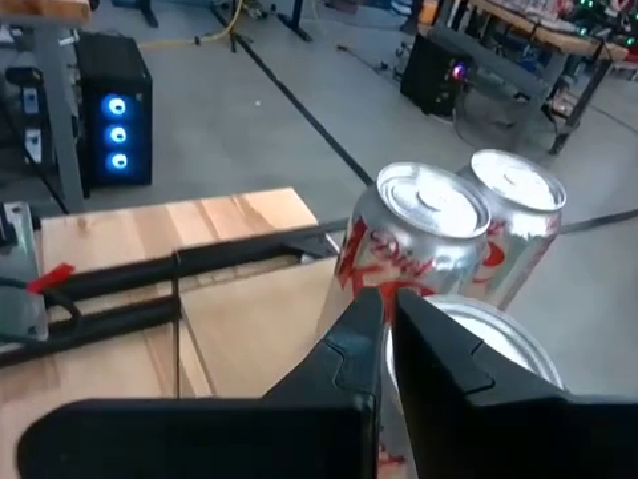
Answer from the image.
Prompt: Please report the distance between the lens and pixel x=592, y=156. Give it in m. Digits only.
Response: 3.208

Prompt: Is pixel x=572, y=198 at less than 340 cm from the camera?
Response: yes

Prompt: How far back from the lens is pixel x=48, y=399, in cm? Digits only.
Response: 35.9

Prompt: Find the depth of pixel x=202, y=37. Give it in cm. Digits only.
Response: 337.7

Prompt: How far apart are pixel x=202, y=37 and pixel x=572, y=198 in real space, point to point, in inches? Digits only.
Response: 114.9

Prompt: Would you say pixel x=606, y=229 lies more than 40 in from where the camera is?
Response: yes

